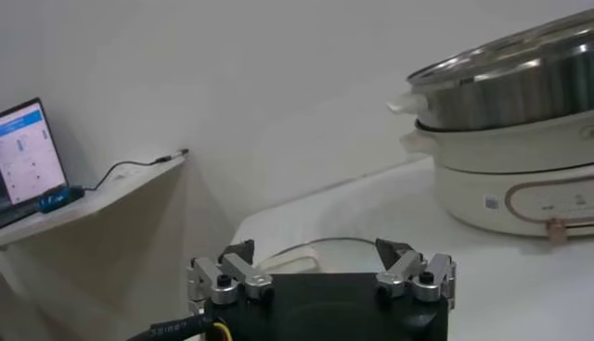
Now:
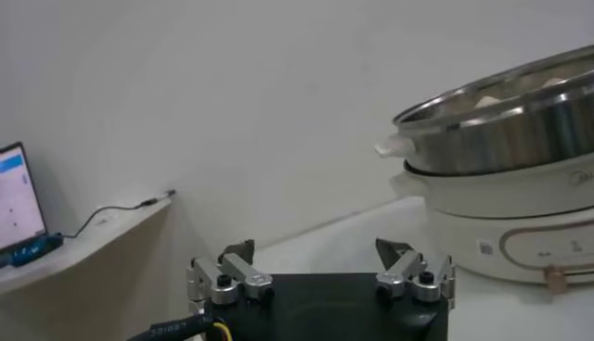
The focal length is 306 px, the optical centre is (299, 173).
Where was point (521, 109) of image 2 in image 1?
[538, 62]
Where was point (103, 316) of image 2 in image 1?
[122, 266]
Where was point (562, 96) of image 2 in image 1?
[582, 47]
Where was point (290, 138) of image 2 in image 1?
[301, 99]
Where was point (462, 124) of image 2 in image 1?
[476, 78]
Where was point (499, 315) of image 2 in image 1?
[498, 264]
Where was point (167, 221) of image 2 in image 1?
[181, 178]
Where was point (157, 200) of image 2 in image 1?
[171, 158]
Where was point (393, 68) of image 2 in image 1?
[409, 27]
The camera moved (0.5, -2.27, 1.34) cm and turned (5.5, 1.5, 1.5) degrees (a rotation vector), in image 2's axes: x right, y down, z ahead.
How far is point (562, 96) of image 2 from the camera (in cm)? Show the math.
Match in image 1: (582, 47)
Lens distortion: small
With the camera's turn undone = (582, 47) rotated by (-5.5, -1.5, -1.5) degrees = (555, 76)
Parallax in y = 76 - 96 = -20 px
Pixels from centre = 76 - 173 = -97 px
Depth = (focal length × move down - pixels from centre × move ahead) / parallax = (306 × (-2.27) - (-97) × 1.34) / (-20) = (-694.62 - (-129.98)) / (-20) = -564.64 / (-20) = 28.2 cm
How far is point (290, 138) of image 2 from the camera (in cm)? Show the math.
Match in image 1: (301, 99)
Lens distortion: small
With the camera's turn undone = (301, 99) rotated by (-5.5, -1.5, -1.5) degrees = (291, 130)
Parallax in y = 130 - 138 = -8 px, too small to triangulate
Depth ≈ 73.5 cm
